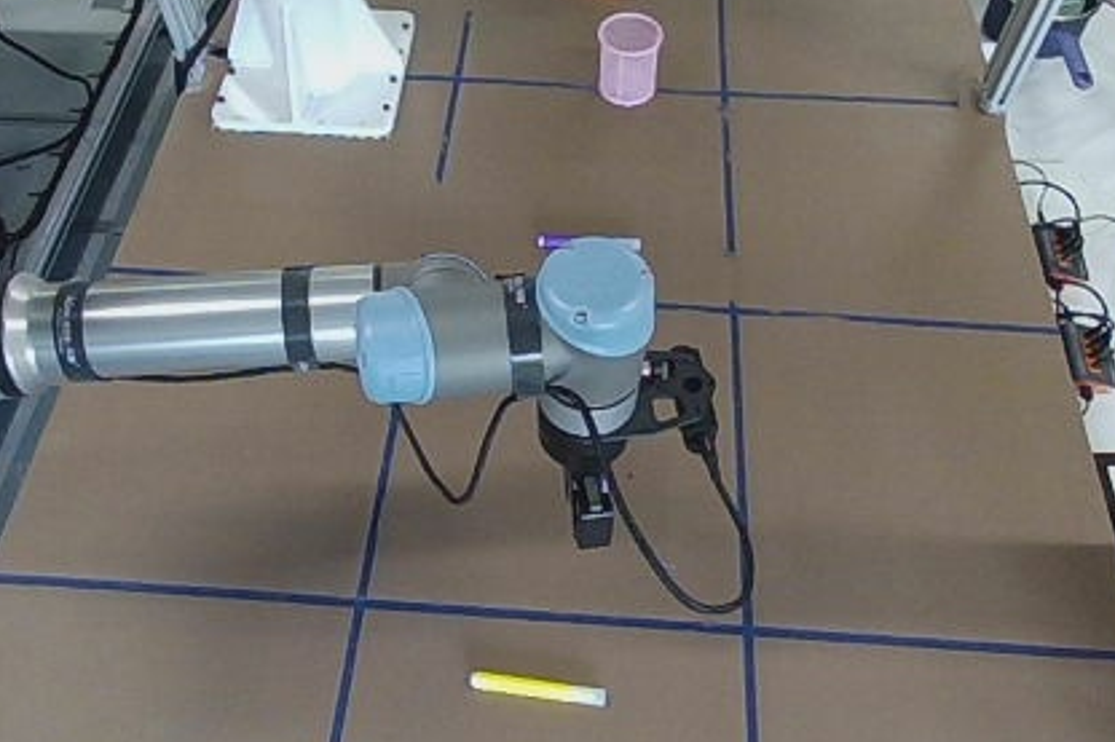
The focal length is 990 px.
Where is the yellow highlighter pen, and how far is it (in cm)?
(497, 684), 97.0 cm
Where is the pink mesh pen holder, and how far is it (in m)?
(628, 60), 1.383 m
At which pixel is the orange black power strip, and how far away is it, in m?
(1089, 341), 1.292 m
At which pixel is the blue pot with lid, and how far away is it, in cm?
(1081, 1), 163.6 cm
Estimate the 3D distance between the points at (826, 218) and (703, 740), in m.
0.703
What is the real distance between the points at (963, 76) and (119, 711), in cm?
138.7
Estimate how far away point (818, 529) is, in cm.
106.8
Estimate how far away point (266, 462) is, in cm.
112.0
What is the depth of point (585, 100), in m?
1.460
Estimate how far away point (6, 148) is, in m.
2.417
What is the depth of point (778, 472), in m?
1.112
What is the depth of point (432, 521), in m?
1.079
